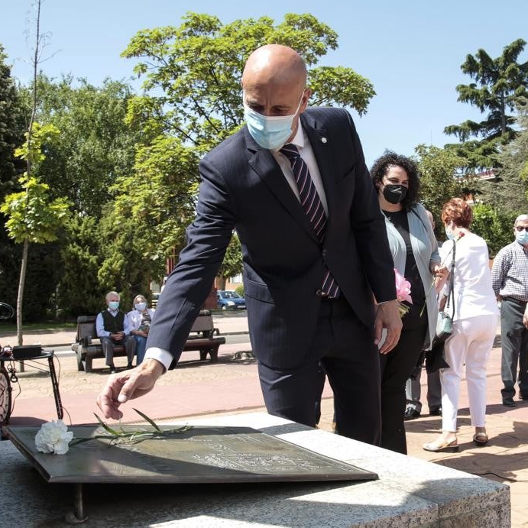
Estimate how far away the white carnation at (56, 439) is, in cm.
201.4
